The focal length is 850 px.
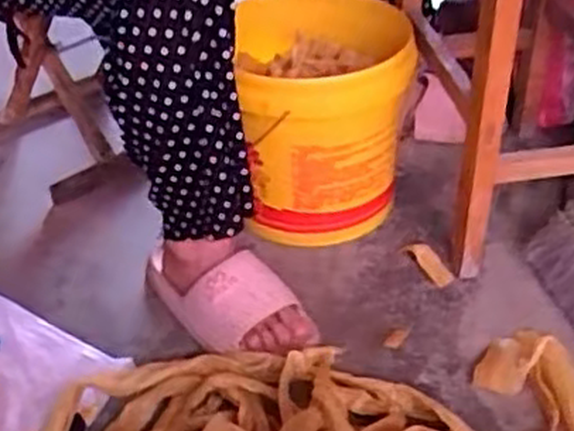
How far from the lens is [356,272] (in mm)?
1018

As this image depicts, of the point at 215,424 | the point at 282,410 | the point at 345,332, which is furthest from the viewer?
the point at 345,332

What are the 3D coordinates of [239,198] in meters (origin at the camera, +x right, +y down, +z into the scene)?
(-0.048, -0.017, 0.856)

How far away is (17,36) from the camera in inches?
38.31

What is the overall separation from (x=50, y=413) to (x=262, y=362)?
21.8 cm

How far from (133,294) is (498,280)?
435 millimetres

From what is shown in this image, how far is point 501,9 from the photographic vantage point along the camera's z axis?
766 millimetres

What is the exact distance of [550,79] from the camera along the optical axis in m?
1.188

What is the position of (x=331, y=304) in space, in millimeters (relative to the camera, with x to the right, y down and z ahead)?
(52, 104, 991)

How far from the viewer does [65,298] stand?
3.269 feet

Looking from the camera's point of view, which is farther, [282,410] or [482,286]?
[482,286]

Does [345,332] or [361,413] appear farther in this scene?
[345,332]

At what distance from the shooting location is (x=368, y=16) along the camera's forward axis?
106.1cm

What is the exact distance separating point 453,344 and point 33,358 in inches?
17.30

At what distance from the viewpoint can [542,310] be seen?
0.948m

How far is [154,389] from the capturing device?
0.845 meters

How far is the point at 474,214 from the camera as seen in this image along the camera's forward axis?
36.68 inches

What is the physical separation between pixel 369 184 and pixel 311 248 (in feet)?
0.350

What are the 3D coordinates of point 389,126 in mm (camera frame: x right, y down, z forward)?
(120, -104, 995)

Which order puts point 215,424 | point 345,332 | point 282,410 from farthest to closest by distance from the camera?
point 345,332 → point 282,410 → point 215,424

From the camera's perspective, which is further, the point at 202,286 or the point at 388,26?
the point at 388,26

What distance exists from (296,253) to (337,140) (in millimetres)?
160

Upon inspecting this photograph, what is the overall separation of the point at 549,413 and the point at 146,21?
1.754ft
